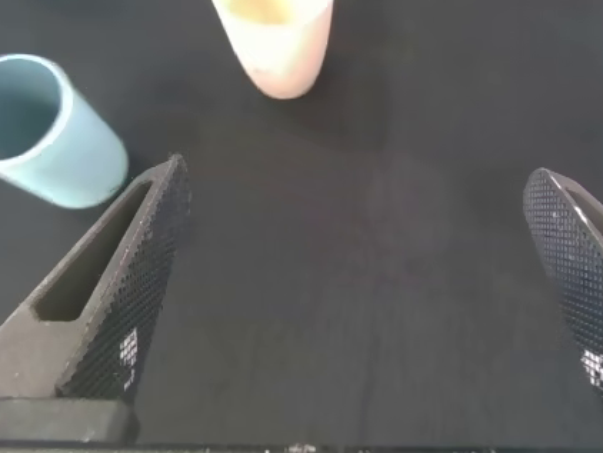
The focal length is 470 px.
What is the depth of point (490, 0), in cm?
40.6
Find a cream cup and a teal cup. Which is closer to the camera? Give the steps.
Cream cup: at (275, 29), depth: about 27.8 cm
Teal cup: at (27, 130), depth: about 32.2 cm
Depths: 27.8 < 32.2
Closer: cream cup
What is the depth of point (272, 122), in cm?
37.0
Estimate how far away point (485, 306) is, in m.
0.323
